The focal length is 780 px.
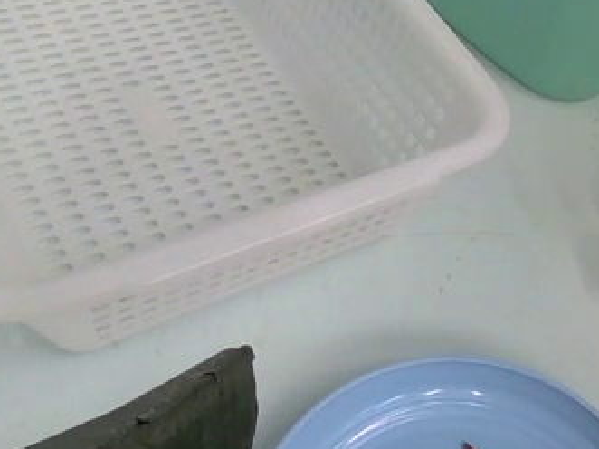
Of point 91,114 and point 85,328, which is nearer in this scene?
point 85,328

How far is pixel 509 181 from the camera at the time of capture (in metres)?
0.495

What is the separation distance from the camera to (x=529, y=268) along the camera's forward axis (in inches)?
17.81

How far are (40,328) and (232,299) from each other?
95mm

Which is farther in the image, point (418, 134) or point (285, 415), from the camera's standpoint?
point (418, 134)

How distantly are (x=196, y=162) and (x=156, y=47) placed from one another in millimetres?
102

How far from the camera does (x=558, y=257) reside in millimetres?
459

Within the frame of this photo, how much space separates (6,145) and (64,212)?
0.191 ft

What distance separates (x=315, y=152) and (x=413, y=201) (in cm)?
9.4

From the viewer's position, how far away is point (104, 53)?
0.532 m

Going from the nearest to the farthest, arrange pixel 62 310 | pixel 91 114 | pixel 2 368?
pixel 62 310 → pixel 2 368 → pixel 91 114

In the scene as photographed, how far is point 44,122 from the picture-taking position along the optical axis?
492 millimetres

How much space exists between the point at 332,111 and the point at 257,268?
0.142 m

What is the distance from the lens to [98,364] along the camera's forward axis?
402 millimetres

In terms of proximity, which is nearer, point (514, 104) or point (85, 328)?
point (85, 328)

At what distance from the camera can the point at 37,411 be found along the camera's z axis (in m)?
0.386

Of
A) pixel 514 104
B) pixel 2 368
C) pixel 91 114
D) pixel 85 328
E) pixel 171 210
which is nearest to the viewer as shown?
pixel 85 328

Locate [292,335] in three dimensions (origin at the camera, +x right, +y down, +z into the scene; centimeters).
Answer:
(-0.2, 5.8, 41.7)

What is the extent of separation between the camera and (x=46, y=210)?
452 mm

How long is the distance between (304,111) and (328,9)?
0.212 ft

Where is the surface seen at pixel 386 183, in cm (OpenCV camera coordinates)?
(3.9, -1.8, 35.0)

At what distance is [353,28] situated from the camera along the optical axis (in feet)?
1.537

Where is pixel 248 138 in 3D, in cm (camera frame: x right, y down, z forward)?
(-2.7, -5.2, 49.5)
